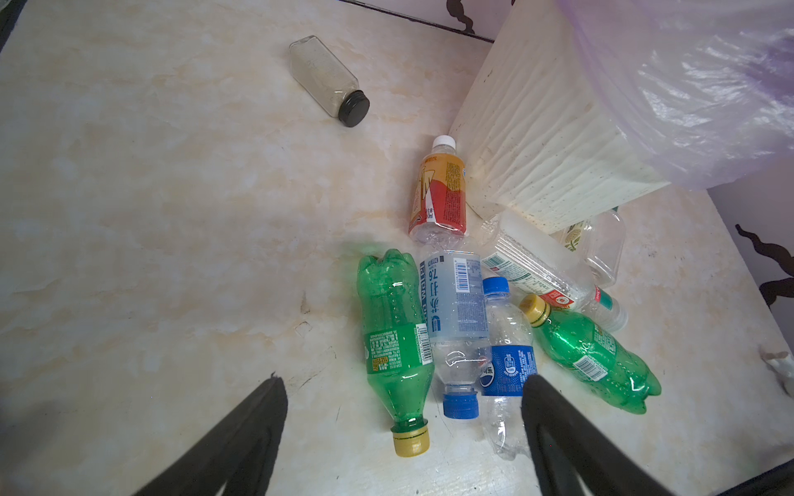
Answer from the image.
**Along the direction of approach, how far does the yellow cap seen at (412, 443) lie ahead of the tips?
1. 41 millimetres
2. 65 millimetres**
2

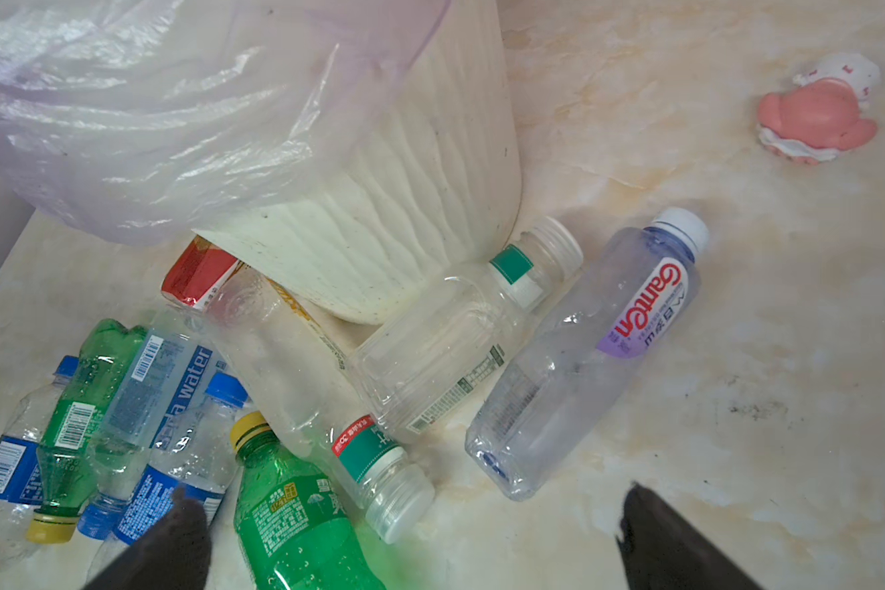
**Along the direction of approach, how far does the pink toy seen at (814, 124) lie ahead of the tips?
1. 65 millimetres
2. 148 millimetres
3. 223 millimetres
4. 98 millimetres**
3

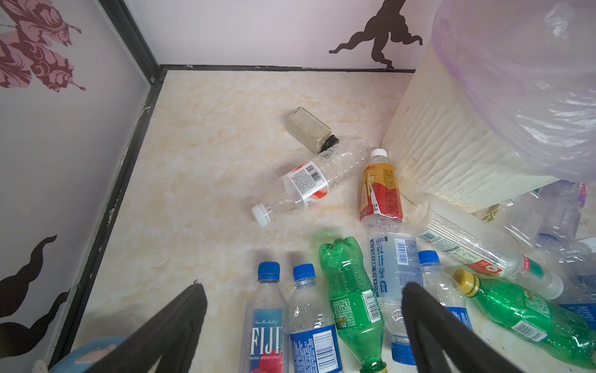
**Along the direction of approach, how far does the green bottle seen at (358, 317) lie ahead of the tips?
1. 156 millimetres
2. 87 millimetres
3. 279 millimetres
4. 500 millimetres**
2

